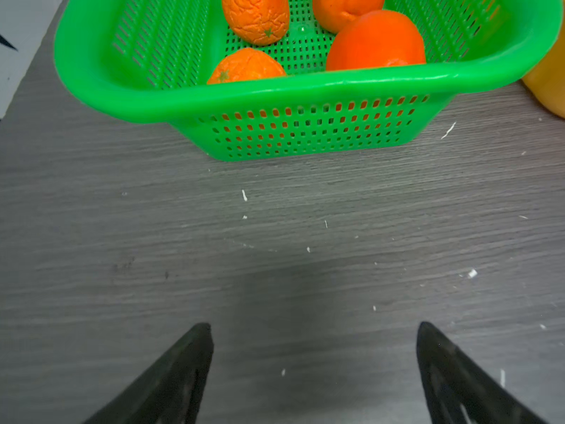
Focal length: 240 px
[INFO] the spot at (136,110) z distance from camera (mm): 111
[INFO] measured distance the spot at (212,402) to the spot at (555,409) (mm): 197
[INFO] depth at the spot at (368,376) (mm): 140
